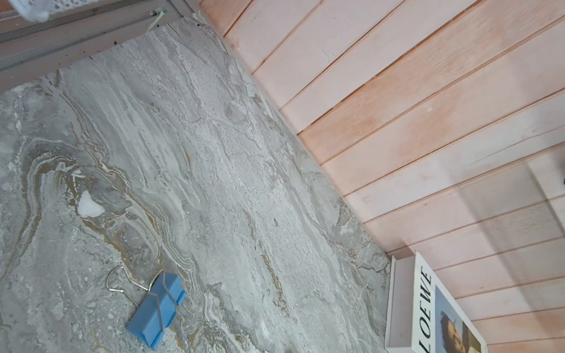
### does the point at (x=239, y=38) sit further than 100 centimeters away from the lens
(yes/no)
no

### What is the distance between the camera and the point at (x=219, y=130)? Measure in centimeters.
36.8 centimeters

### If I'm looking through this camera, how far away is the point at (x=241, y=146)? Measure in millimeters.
386 millimeters

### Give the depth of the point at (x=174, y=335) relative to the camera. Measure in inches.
9.4 inches

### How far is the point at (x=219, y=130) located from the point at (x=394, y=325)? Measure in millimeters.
363 millimeters

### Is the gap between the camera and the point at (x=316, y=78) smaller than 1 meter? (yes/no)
yes

